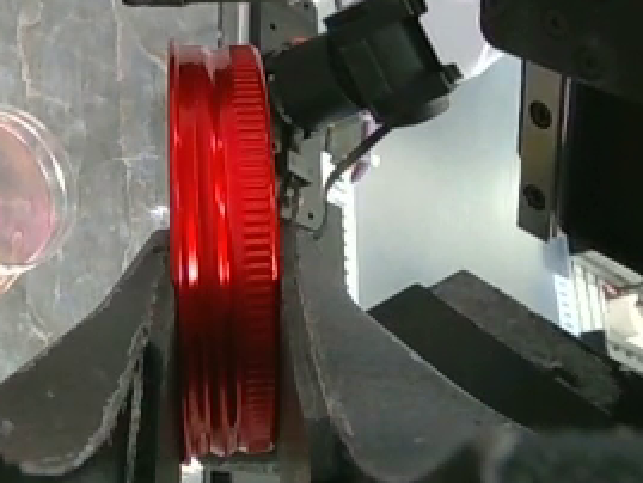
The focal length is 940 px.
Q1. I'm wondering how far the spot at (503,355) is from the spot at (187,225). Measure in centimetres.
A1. Roughly 9.4 centimeters in a straight line.

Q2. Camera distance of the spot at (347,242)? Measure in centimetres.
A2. The camera is 70.9 centimeters from the spot at (347,242).

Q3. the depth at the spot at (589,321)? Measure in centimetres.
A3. 101.3 centimeters, roughly.

